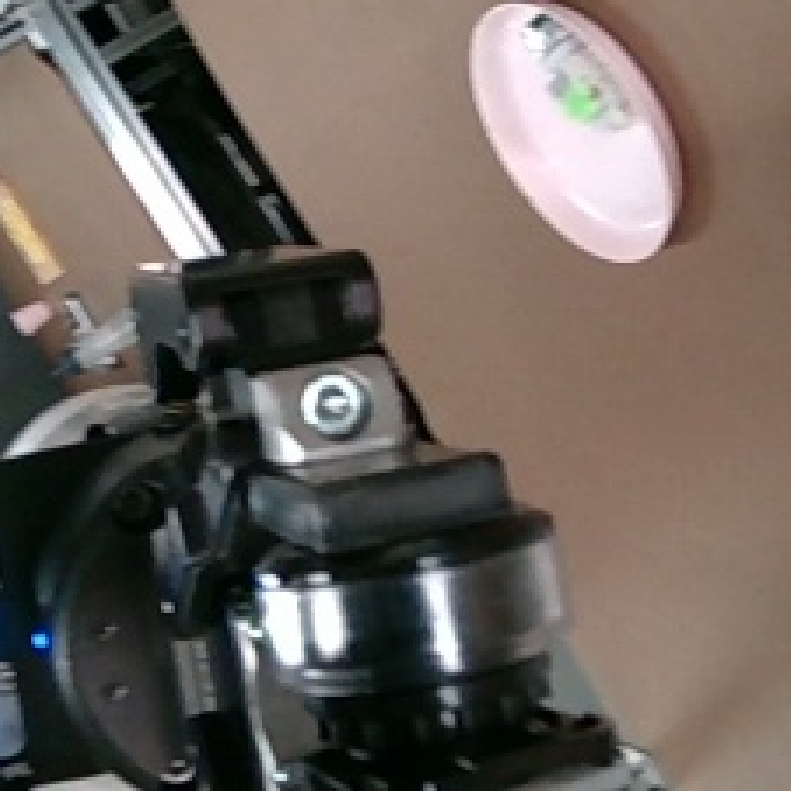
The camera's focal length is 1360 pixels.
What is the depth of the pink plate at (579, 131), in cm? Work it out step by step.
Physical size ≈ 18.5 cm
Edges: (497, 4), (660, 249)
Apparent size = sqrt((660 - 497)^2 + (249 - 4)^2) = 294 px
Distance = focal length * physical size / apparent size = 1360 * 18.5 / 294 = 85.6 cm
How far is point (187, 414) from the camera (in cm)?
27.3
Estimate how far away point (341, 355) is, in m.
0.181
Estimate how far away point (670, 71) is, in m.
0.771
